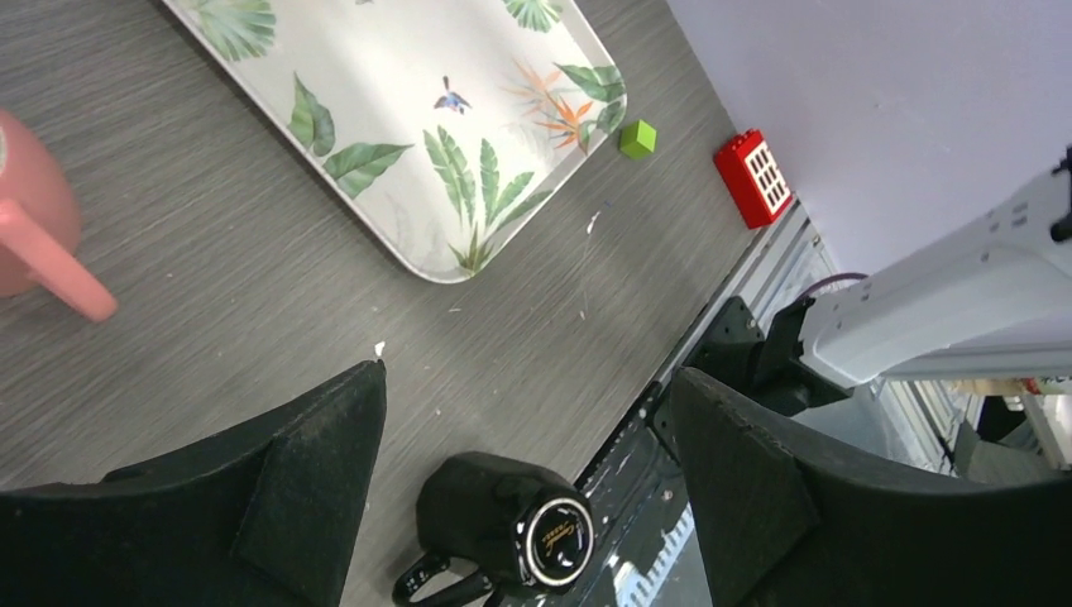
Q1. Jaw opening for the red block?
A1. 6.3cm

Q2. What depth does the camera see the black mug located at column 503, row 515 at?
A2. 30.8cm

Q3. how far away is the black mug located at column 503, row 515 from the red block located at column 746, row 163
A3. 48.4cm

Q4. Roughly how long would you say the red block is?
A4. 10.4cm

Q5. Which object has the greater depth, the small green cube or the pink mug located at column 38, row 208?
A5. The small green cube

